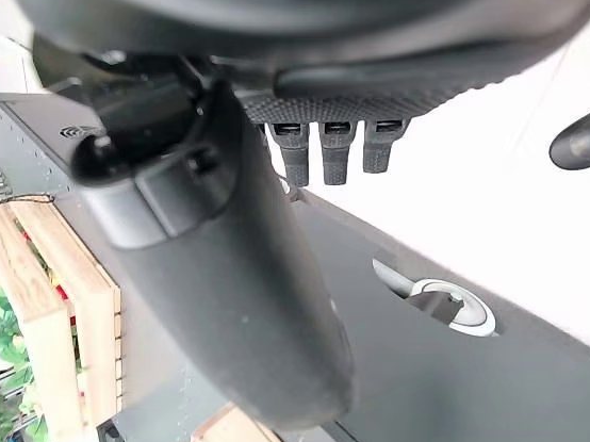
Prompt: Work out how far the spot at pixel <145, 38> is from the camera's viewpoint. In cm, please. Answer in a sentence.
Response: The z-distance from the camera to the spot at pixel <145, 38> is 4.8 cm.

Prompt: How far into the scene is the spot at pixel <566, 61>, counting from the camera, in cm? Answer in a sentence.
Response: The estimated depth of the spot at pixel <566, 61> from the camera is 43.3 cm.

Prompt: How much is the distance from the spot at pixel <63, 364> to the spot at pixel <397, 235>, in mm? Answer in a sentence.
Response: distance from the spot at pixel <63, 364> to the spot at pixel <397, 235> is roughly 635 mm

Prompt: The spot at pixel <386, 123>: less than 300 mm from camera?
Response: yes

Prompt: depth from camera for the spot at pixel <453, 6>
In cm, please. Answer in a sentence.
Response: From the lens, the spot at pixel <453, 6> is about 4.8 cm away.

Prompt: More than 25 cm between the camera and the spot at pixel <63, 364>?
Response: yes

